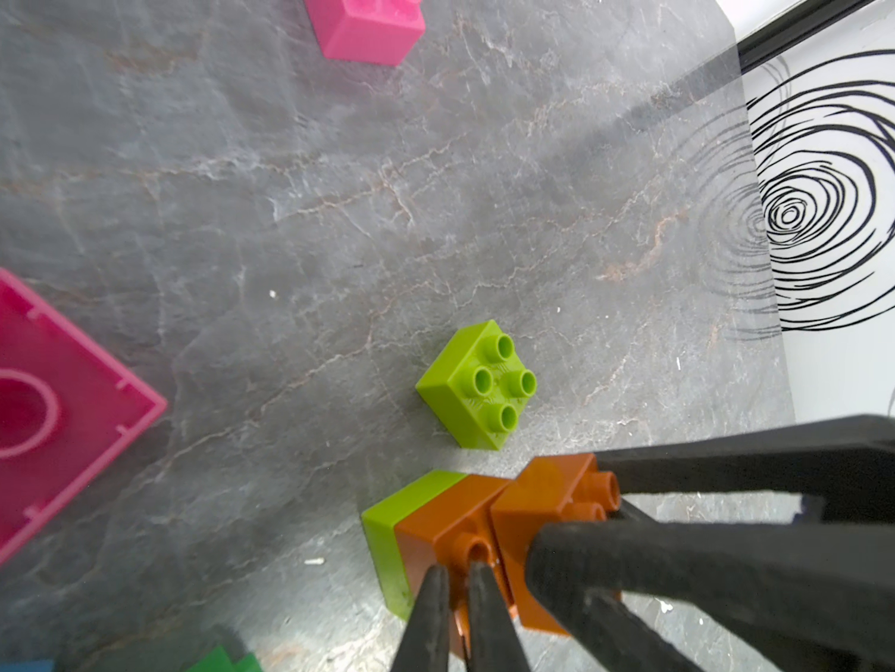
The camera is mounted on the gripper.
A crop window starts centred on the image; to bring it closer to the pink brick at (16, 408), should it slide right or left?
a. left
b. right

a. left

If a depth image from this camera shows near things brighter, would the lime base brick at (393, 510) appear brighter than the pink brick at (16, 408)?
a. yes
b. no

b. no

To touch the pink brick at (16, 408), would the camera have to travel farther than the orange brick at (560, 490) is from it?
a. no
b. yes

a. no

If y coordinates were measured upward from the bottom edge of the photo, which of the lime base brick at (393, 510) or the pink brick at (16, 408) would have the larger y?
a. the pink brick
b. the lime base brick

a. the pink brick

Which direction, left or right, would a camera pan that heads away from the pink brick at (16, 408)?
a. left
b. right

b. right

